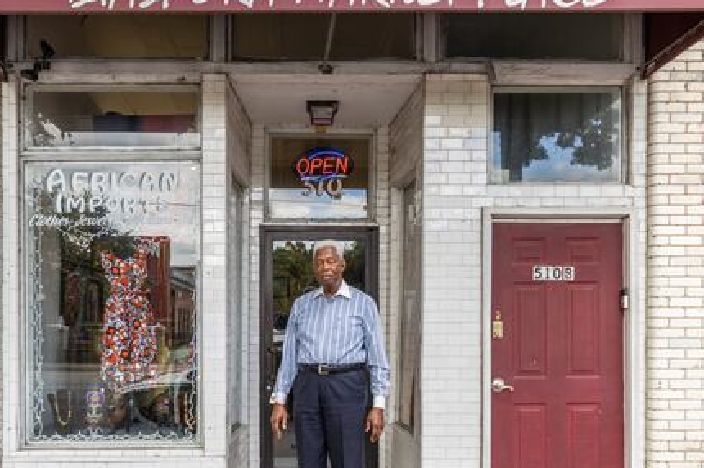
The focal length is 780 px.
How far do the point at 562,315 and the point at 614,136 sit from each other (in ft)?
4.57

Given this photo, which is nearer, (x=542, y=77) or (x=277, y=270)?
(x=542, y=77)

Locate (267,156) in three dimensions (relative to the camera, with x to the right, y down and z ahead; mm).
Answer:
(-758, -696, 7017)

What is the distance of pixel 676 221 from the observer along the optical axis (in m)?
5.73

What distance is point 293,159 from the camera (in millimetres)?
7079

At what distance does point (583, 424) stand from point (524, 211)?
1629 millimetres

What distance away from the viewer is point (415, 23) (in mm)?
5864

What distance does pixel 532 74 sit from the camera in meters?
5.88

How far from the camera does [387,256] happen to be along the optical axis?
6941 mm

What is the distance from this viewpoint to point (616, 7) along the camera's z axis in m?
4.77

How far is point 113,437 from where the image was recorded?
18.4ft

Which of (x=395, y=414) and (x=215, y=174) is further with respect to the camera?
(x=395, y=414)

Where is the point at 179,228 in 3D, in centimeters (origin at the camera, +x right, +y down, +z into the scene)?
(-129, -4, 577)

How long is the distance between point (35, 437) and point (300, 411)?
2.12 meters

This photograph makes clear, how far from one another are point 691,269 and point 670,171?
0.72 meters

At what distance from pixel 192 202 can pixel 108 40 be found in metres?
1.33

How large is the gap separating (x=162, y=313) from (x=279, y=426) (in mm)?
1459

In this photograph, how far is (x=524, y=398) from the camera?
578cm

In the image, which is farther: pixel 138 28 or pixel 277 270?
pixel 277 270

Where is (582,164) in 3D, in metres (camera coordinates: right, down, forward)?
(1.71, -0.52, 5.96)

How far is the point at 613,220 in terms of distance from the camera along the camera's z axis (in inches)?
230
